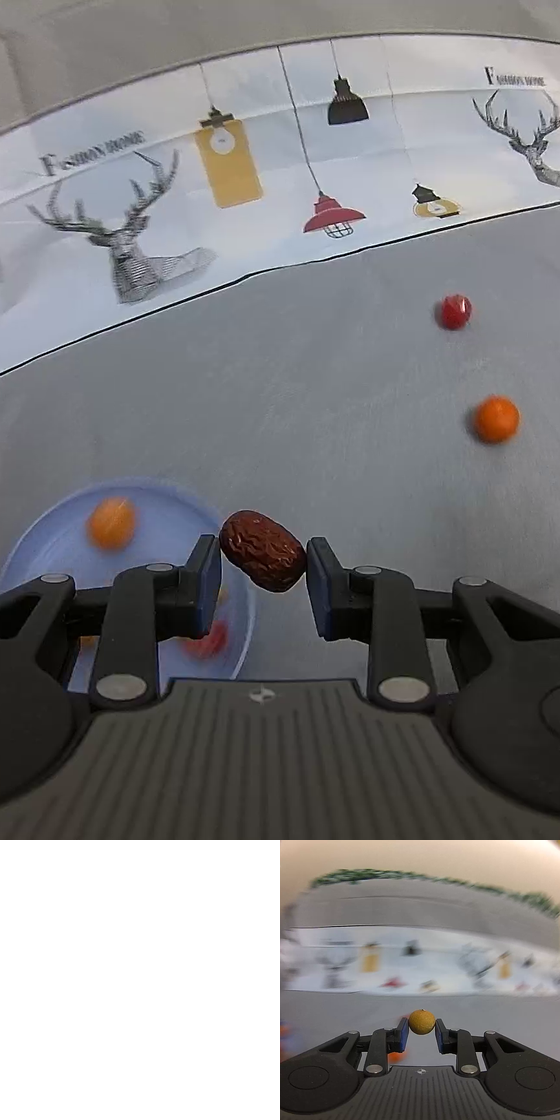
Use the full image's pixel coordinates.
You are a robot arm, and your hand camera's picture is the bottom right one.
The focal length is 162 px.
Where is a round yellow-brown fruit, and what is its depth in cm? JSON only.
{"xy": [422, 1022], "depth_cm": 13.2}
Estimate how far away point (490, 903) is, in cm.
65.7
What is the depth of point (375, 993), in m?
0.55
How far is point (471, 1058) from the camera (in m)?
0.07
